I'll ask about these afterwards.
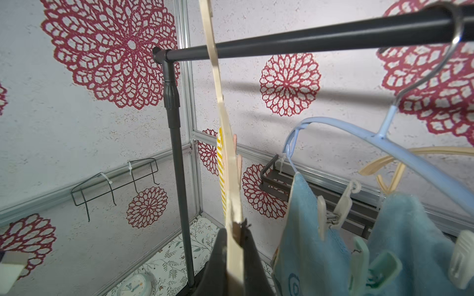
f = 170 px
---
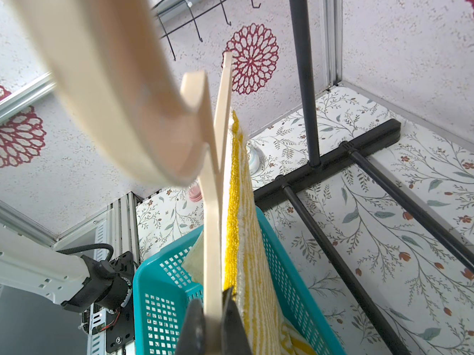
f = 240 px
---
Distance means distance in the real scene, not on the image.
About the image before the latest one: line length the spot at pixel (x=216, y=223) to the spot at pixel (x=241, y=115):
550mm
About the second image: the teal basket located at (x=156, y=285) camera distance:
447mm
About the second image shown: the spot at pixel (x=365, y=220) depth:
479mm
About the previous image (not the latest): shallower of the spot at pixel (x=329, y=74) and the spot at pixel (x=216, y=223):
The spot at pixel (x=329, y=74)
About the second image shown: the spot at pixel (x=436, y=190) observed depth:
474mm
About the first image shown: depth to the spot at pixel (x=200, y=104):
709mm
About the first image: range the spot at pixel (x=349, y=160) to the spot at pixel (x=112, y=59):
717mm
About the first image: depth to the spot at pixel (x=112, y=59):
497mm
